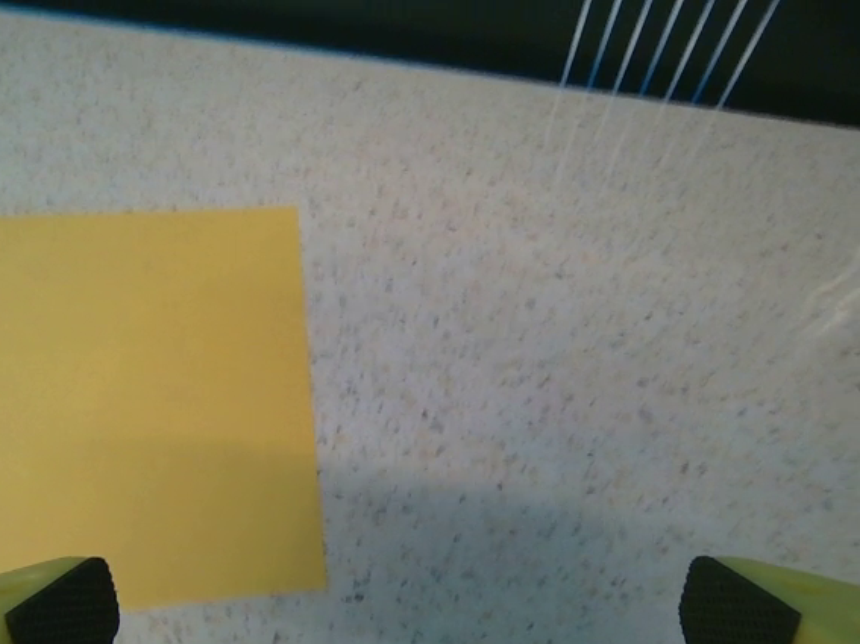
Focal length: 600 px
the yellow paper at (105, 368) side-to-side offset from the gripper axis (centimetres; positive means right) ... -11.3
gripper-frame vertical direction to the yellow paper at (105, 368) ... down
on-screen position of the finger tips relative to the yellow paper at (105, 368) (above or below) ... below
